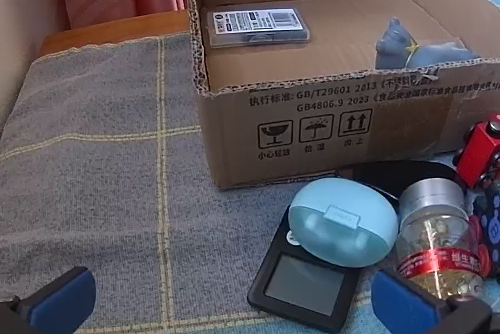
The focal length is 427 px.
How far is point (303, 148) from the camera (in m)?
0.249
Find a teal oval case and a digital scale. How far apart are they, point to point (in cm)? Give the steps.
Teal oval case: at (343, 229), depth ~ 20.8 cm
Digital scale: at (304, 290), depth ~ 21.2 cm
Offset in the image plane ~ 3.7 cm
Depth offset = 21.2 - 20.8 = 0.4 cm
Distance = sqrt(offset in the image plane**2 + depth offset**2) = sqrt(3.7**2 + 0.4**2) = 3.7 cm
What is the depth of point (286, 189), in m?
0.265
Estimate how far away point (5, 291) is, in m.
0.219
